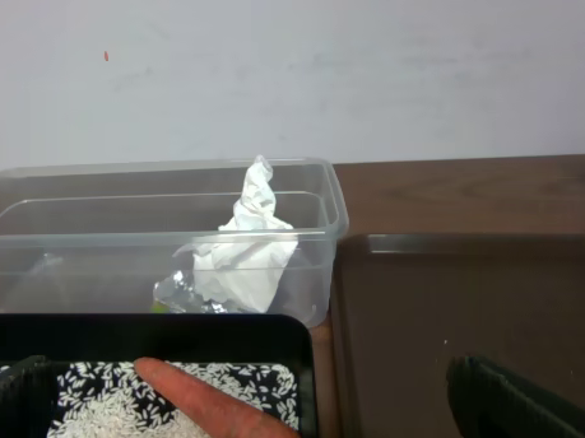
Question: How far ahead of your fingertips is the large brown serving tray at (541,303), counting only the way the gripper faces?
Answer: 21.1 cm

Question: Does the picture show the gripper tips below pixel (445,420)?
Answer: No

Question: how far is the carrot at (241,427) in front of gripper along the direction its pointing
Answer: 9.1 cm

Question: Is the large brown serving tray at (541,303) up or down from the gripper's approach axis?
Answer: Down

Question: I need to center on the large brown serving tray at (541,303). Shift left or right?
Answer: Right

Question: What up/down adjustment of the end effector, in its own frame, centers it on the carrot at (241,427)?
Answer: Down 13.2 cm

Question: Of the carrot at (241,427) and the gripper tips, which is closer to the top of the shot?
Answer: The gripper tips

